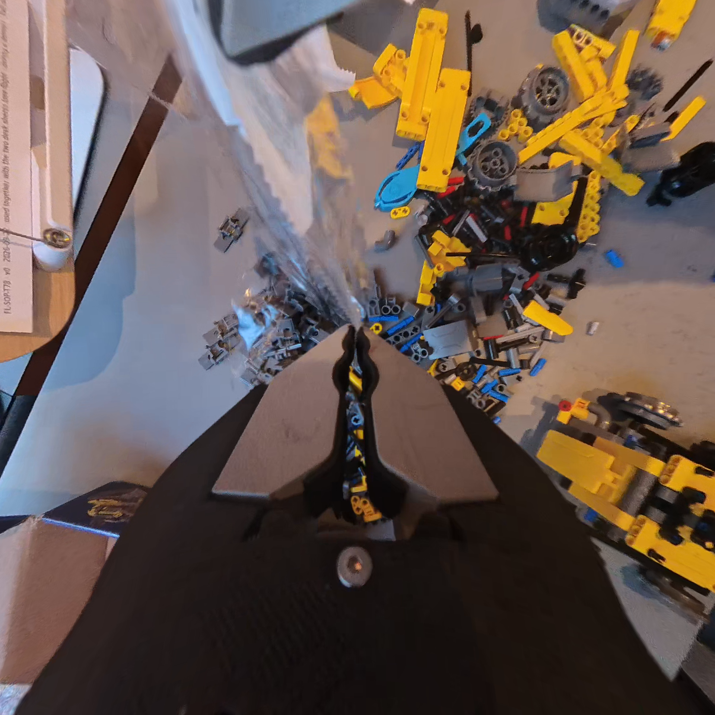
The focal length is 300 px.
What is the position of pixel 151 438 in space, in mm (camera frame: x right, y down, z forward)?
(-178, 70, 259)

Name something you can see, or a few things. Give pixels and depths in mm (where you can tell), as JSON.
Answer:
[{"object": "cardboard box", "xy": [42, 588], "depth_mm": 218}, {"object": "beige table", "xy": [638, 317], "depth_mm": 241}, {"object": "clear plastic bag", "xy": [278, 216]}, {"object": "part-built yellow vehicle", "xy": [638, 487], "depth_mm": 155}]

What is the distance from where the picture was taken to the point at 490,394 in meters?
0.244

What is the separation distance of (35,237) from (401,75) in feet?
0.919

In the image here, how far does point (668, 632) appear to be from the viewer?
0.241 meters

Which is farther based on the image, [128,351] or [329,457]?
[128,351]

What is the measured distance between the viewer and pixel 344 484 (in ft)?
0.802

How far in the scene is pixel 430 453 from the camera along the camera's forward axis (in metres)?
0.074

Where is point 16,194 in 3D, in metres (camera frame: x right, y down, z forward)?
(-0.197, -0.094, 0.174)

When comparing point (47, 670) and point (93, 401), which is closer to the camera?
point (47, 670)

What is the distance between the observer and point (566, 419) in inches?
8.85

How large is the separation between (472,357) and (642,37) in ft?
0.934

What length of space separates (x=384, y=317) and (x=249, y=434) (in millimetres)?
182

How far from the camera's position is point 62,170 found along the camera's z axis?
0.592 feet

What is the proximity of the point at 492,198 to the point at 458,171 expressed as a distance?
1.40 inches

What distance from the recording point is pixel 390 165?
24.8 cm

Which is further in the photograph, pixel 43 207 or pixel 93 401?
pixel 93 401

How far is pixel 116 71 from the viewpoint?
255 millimetres
